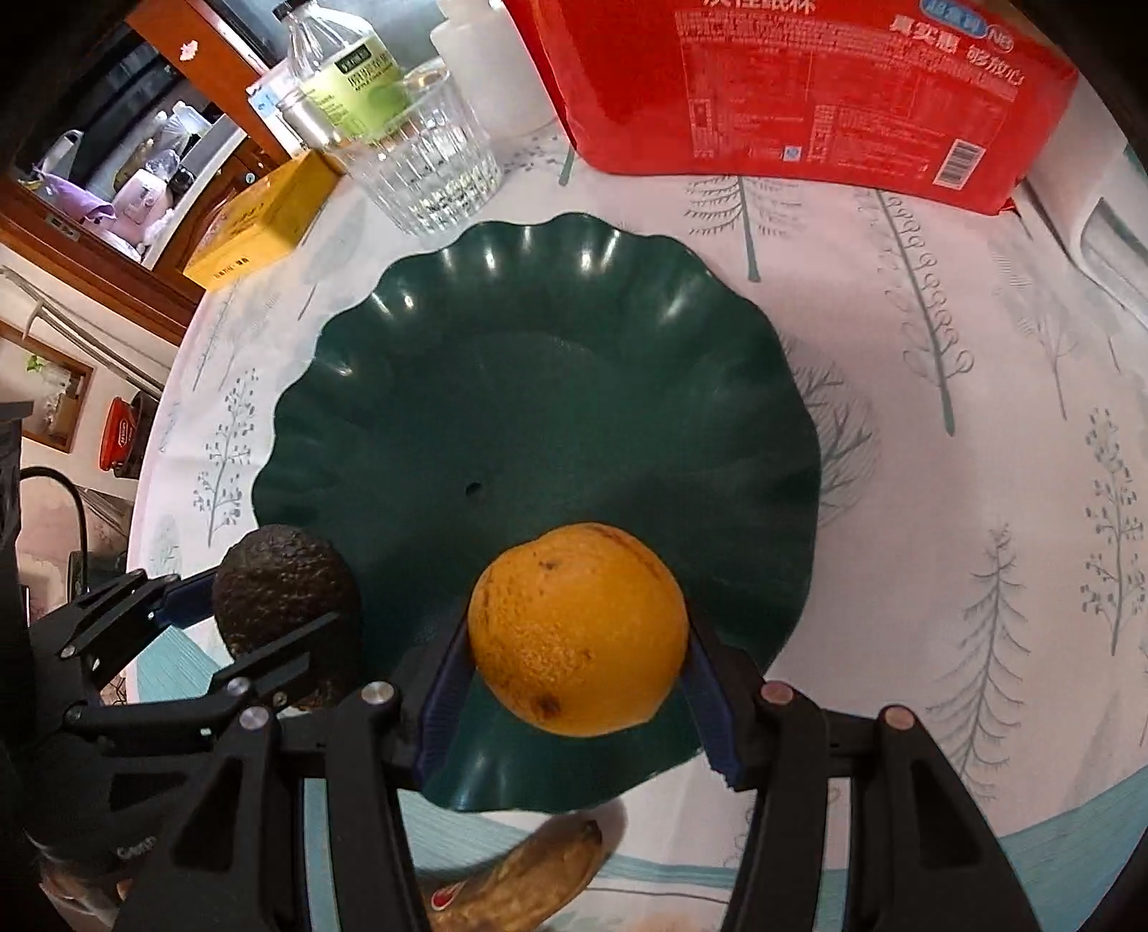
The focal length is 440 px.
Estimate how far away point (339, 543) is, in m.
0.18
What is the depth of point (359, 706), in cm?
6.9
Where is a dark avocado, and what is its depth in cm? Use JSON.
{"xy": [280, 577], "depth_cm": 11.7}
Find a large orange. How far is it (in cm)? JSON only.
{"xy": [575, 619], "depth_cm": 8.6}
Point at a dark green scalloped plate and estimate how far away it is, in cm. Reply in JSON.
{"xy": [520, 383], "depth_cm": 17.3}
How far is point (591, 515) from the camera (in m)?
0.15
